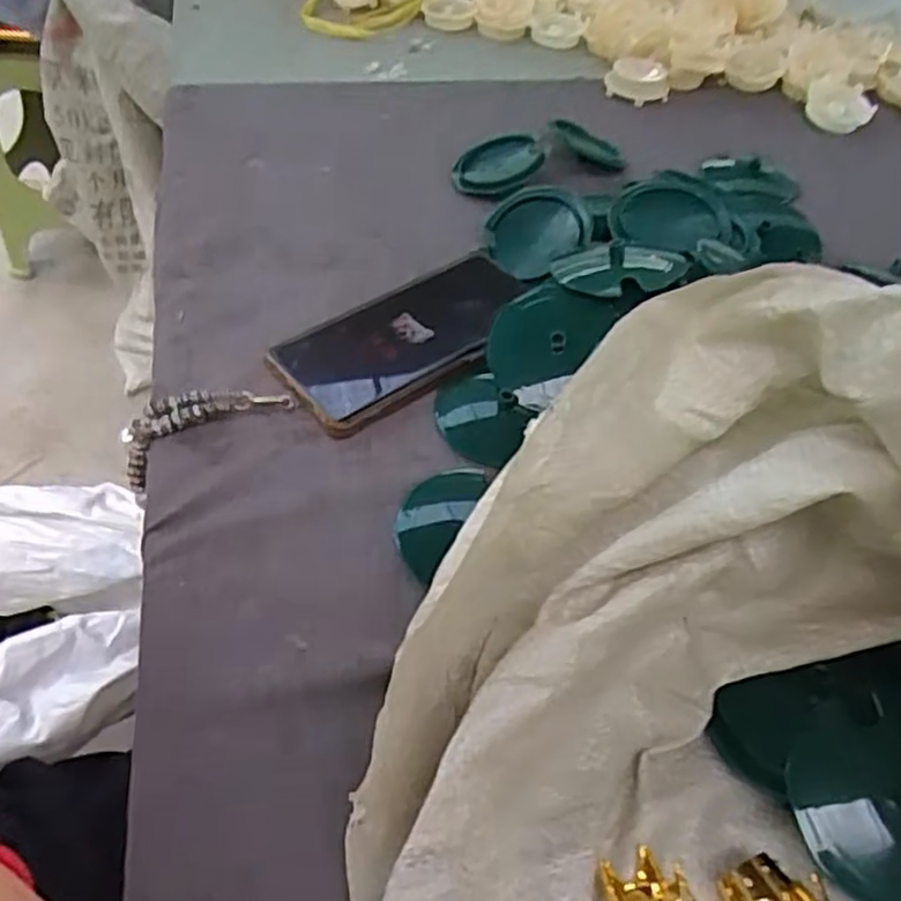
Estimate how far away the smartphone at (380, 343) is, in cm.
45.5
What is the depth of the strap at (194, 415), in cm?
41.3
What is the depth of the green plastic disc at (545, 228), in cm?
51.1
